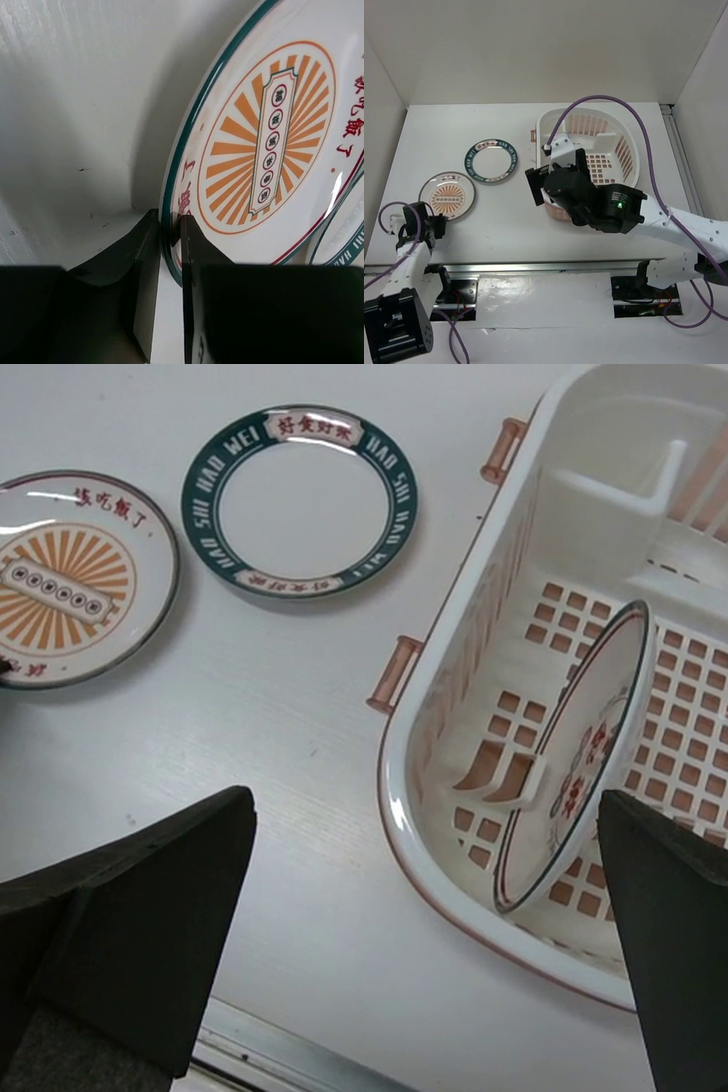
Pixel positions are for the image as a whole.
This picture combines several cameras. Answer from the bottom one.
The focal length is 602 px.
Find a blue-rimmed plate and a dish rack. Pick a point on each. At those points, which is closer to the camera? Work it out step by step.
Blue-rimmed plate: at (299, 509), depth ≈ 52.4 cm
Dish rack: at (449, 654), depth ≈ 33.1 cm
Comparison: 33.1 < 52.4
Answer: dish rack
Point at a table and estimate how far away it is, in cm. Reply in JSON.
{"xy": [250, 746], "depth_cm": 46.3}
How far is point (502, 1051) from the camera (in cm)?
41.1
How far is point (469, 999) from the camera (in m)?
0.42
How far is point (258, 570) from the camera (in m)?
0.50
